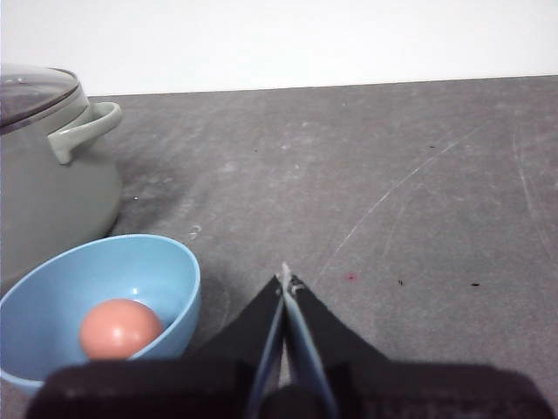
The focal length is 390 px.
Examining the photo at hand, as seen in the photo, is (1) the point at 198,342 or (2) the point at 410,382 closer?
(2) the point at 410,382

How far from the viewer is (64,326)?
263mm

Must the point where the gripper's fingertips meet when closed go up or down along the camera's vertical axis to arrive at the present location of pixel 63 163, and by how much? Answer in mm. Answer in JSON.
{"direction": "up", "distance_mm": 60}

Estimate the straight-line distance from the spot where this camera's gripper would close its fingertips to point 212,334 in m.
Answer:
0.163

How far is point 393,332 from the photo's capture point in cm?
26.2

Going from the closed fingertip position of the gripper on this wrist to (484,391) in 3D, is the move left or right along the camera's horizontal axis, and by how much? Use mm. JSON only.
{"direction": "right", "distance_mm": 27}

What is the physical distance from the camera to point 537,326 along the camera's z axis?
255 mm

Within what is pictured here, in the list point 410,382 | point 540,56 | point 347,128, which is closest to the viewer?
point 410,382

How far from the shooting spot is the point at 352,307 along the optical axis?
0.928 feet

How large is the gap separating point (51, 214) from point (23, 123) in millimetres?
69

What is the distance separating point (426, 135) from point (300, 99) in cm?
26.2

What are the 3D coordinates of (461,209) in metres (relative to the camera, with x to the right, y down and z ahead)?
(0.165, 0.002, 0.371)

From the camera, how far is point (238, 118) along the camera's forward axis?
0.644 m

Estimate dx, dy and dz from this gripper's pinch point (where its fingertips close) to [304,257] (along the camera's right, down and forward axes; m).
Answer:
(0.016, 0.016, 0.200)

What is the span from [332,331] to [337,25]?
697 mm

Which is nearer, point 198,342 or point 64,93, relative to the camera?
point 198,342

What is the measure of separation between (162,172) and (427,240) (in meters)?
0.331

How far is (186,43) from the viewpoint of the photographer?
0.750m

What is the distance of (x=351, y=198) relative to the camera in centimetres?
40.6

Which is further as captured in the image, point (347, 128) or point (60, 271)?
point (347, 128)

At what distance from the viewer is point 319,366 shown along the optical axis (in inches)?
3.06

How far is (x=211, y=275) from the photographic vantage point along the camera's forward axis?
0.326 metres

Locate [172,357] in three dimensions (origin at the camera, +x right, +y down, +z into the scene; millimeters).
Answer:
(-63, 83, 220)

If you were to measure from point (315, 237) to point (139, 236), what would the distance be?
0.151 m

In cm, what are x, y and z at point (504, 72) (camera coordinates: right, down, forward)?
(37.8, -23.6, 68.4)

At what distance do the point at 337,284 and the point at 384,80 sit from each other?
53.6cm

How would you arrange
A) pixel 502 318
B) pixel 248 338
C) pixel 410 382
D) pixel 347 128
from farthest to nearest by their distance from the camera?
pixel 347 128 → pixel 502 318 → pixel 248 338 → pixel 410 382
